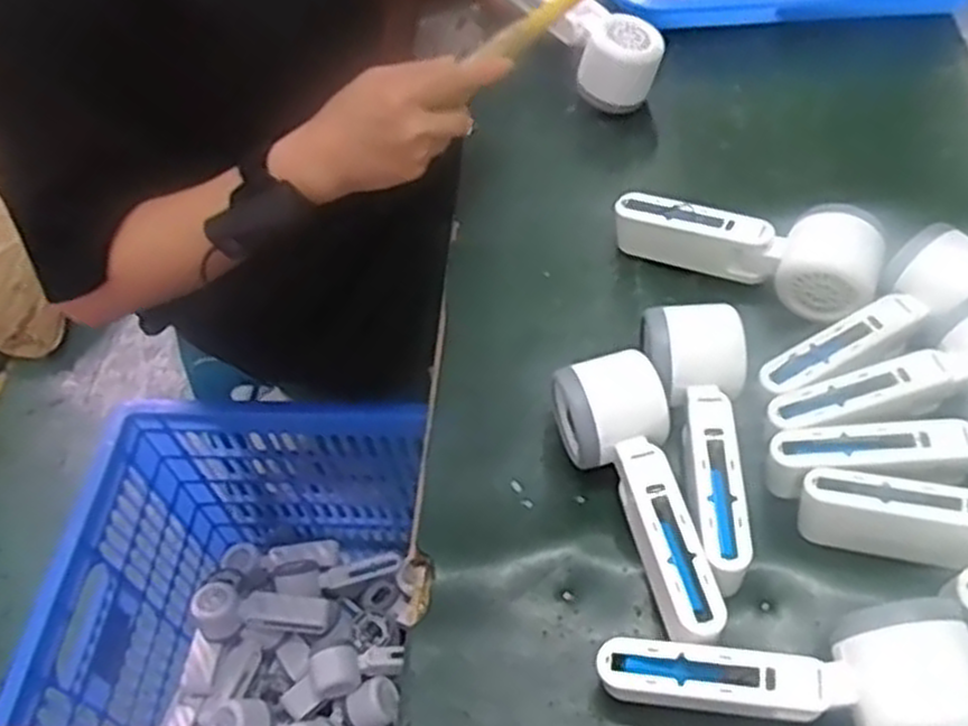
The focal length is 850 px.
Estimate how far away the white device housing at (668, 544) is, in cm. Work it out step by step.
Endpoints: (596, 357), (677, 640)
True size ≈ 15.9 cm
Apparent size = √((677 − 596)² + (640 − 357)²) = 294 px
Depth = focal length × true size / apparent size = 850 × 15.9 / 294 = 46.0 cm
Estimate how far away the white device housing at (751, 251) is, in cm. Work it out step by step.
Endpoints: (617, 246), (882, 265)
True size ≈ 17.6 cm
Apparent size = √((882 − 617)² + (265 − 246)²) = 266 px
Depth = focal length × true size / apparent size = 850 × 17.6 / 266 = 56.2 cm
